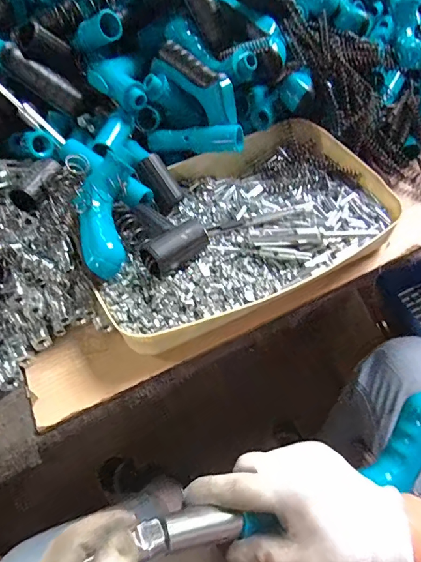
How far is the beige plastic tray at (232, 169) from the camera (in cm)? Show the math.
Edges: (96, 296), (369, 167)
Real span ≈ 34.8 cm
Span in the image = √((369 - 96)² + (296 - 167)²) = 302 px
Focal length ≈ 390 px
Distance from the camera = focal length × real span / span in the image = 390 × 34.8 / 302 = 44.9 cm
